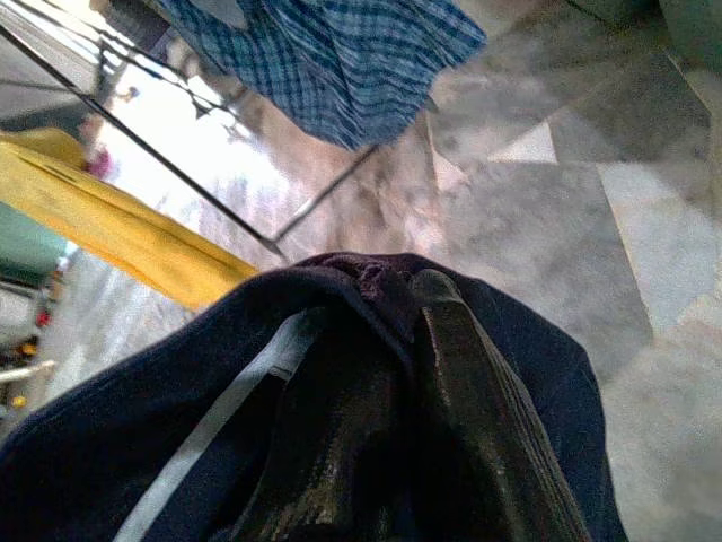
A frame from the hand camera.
depth from camera for the point at (87, 454)
[cm] Just the number. -> 7.8
The point at (588, 239) and the point at (87, 454): distance in cm? Just the number. -> 83.7
Which one is less deep in the scene, the point at (588, 239) or the point at (361, 290)? -> point at (361, 290)
Depth check: which is nearer the camera, the point at (358, 40) or the point at (193, 328)? -> point at (193, 328)
Say the depth of the point at (621, 134). [cm] Just the number. -> 81.8
What's the camera's distance to the point at (438, 383) in cm? Just the number. -> 6.0
